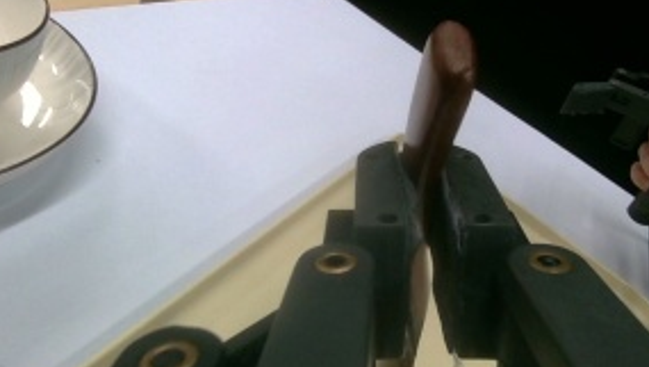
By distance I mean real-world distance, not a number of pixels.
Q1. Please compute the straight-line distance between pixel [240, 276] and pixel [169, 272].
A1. 3.4 centimetres

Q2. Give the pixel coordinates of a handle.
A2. [440, 108]

